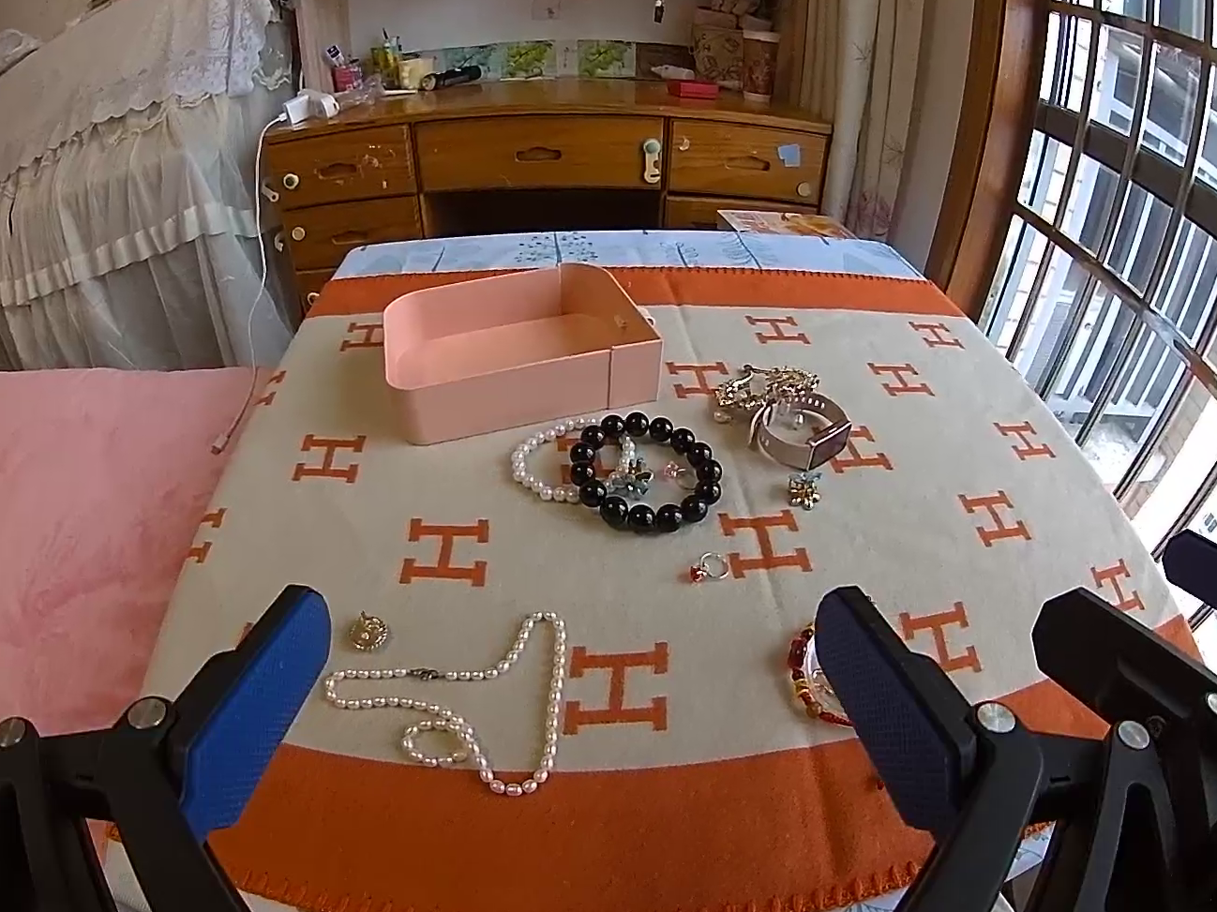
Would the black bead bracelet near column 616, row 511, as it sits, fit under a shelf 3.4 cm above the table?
Yes.
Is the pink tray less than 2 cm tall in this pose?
No.
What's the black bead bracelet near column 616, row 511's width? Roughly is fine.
It measures about 9 cm.
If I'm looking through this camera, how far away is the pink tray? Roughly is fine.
Roughly 44 cm from the viewpoint.
